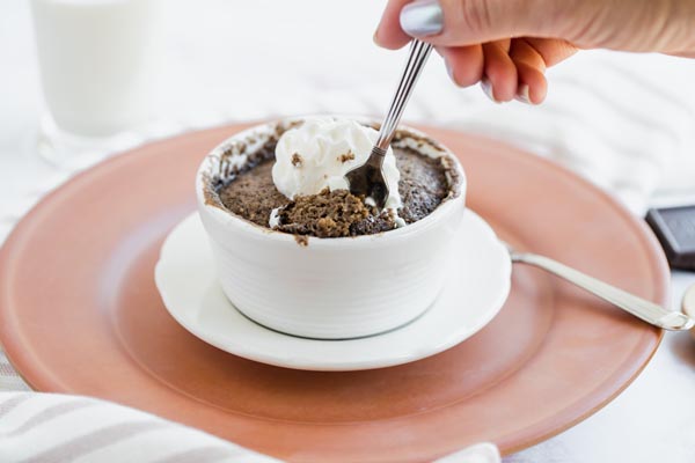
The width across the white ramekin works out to 90 mm.
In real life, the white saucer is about 132 mm long.
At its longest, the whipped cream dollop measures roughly 47 mm.
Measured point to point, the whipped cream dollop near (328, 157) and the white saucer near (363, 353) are 79 mm apart.
